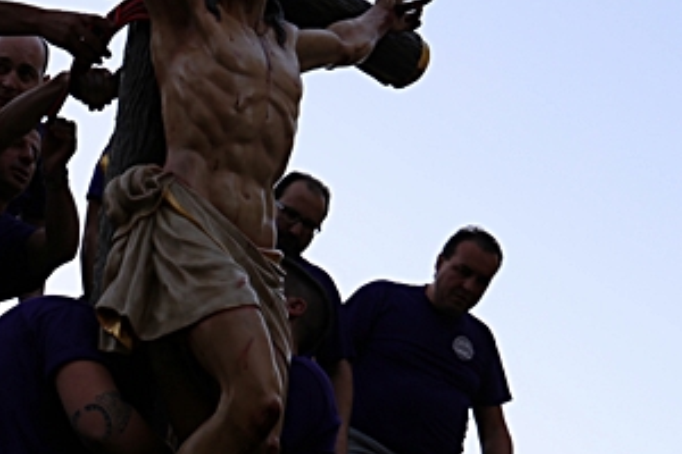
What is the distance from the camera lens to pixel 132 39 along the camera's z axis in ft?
18.6

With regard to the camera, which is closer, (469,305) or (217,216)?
(217,216)

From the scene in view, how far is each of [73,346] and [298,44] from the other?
1401mm

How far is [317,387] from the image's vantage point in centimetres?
511

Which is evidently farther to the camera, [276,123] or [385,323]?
[385,323]

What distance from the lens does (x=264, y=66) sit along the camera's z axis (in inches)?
209

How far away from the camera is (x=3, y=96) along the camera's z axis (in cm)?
639

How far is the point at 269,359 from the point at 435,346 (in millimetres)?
2980

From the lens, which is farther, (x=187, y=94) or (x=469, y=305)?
(x=469, y=305)

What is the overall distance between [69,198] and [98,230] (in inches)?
26.4

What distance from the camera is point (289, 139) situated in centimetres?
530

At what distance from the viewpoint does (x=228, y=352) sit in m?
4.64

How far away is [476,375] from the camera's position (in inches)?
302

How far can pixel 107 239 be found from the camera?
535cm

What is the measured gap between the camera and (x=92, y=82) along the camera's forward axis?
5428 mm

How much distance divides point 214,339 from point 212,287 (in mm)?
143

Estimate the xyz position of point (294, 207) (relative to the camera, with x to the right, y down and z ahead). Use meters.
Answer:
(-0.18, -0.07, 7.12)

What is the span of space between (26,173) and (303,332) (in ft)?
3.58

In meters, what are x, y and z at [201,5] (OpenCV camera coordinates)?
(-0.40, -0.63, 5.31)

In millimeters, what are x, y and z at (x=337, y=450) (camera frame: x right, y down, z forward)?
(-11, 626, 5269)

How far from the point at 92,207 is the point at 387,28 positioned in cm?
134
